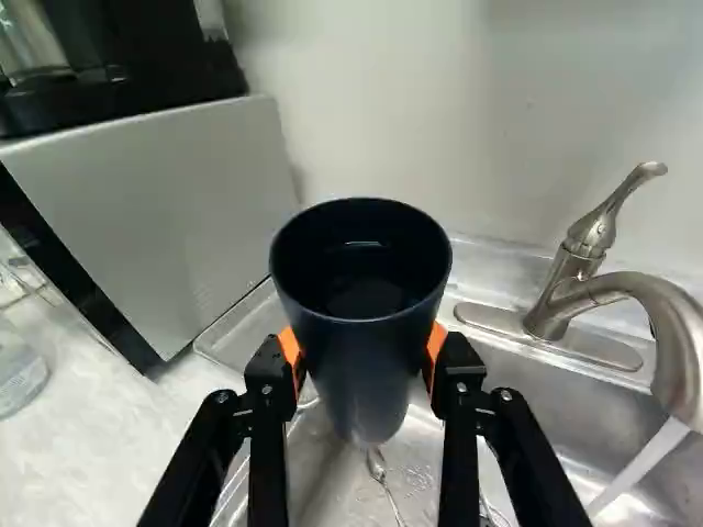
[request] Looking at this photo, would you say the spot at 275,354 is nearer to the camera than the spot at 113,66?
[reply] Yes.
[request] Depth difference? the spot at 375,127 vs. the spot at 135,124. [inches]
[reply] 7.0 inches.
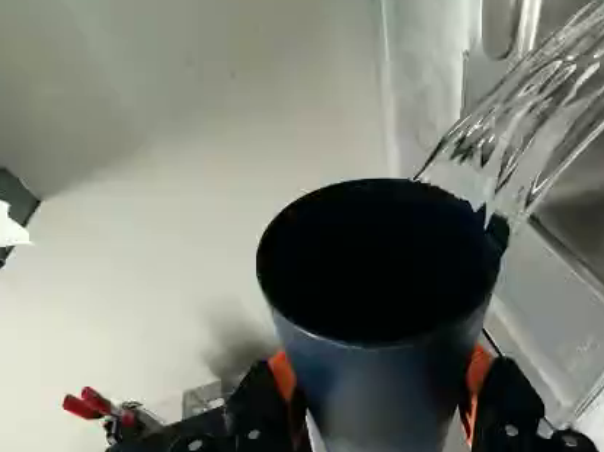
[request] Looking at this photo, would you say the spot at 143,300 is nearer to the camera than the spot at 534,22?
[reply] No.
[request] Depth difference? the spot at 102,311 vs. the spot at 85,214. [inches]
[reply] 3.6 inches.
